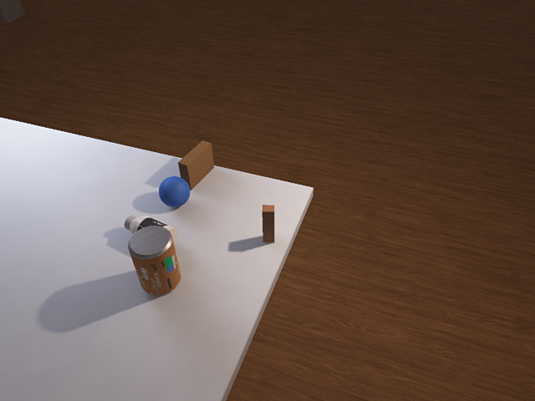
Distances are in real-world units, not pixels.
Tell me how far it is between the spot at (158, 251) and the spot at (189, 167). ~283 mm
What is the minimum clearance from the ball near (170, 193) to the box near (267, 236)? ~183 mm
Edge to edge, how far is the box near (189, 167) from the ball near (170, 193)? ~16 mm
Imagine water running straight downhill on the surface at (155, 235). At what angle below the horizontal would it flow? ~0°
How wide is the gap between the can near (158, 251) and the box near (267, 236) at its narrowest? ~171 mm
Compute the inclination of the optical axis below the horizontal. ~43°
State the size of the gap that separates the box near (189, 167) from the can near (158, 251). ~213 mm
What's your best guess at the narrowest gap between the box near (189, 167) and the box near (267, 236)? ~216 mm
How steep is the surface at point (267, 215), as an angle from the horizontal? ~88°
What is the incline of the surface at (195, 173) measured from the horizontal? ~90°
